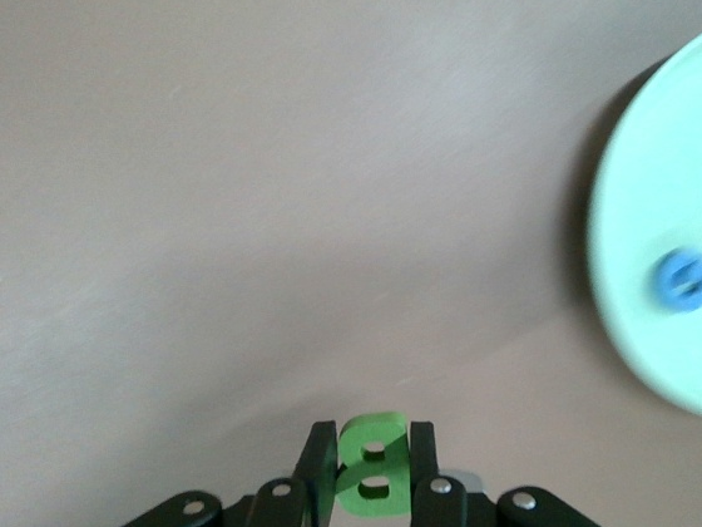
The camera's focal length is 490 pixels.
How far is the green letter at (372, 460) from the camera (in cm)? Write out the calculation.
Real size ≈ 3.1 cm
Endpoints: (372, 414), (372, 516)
Size in pixels = 516 - 414 = 102 px
Depth = focal length * real size / size in pixels = 490 * 3.1 / 102 = 14.9 cm
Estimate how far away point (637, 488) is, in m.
0.271
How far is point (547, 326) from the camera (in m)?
0.251
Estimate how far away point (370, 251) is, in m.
0.236
